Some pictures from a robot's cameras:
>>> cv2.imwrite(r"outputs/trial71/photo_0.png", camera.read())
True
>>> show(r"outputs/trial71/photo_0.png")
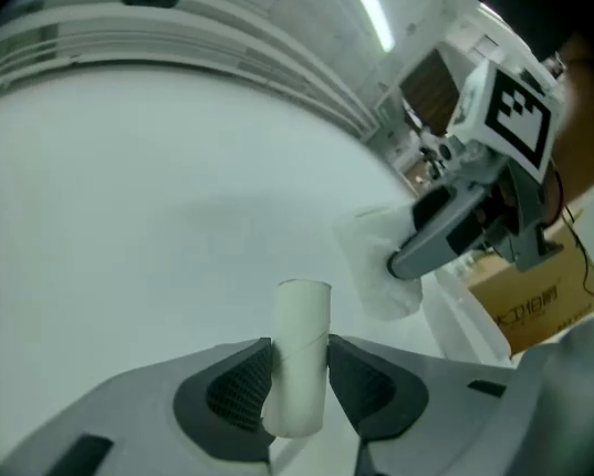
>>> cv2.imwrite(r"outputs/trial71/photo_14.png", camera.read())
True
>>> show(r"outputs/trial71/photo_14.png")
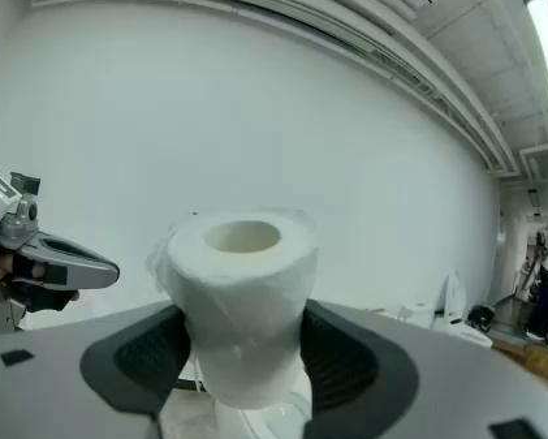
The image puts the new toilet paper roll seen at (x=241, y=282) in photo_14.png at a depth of 77mm.
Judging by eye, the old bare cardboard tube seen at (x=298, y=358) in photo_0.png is 87mm from the camera.
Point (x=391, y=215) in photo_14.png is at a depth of 1449mm.
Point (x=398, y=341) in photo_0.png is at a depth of 360mm.
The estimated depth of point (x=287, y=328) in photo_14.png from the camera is 95mm.
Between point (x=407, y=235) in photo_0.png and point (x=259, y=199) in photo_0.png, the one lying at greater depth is point (x=259, y=199) in photo_0.png.
